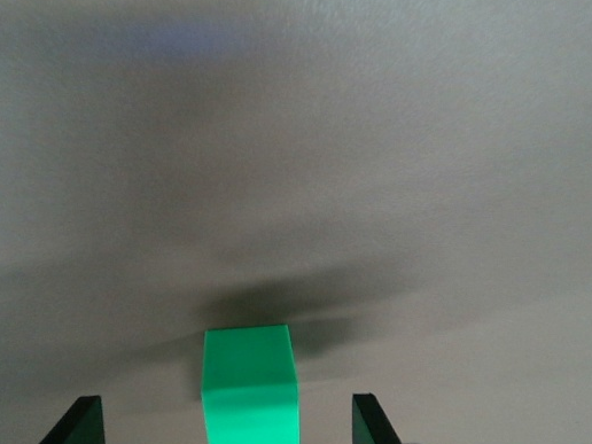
[INFO] fingertips to the green cube (mm): 12
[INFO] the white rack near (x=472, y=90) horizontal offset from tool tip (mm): not found
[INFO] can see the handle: NO
